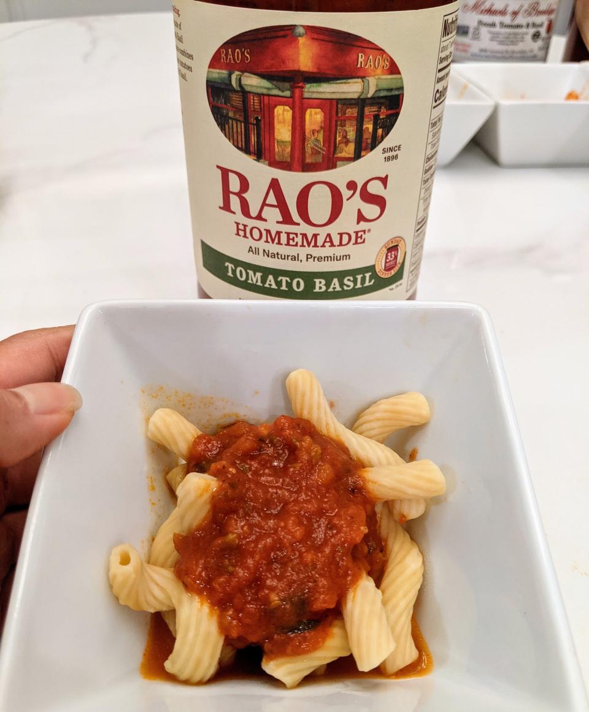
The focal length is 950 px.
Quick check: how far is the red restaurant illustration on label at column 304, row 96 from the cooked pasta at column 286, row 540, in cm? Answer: 14.2
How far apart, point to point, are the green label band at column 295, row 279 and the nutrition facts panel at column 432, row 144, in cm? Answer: 6.9
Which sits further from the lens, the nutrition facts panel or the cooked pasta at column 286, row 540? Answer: nutrition facts panel
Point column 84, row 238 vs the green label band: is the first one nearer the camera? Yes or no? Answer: No.
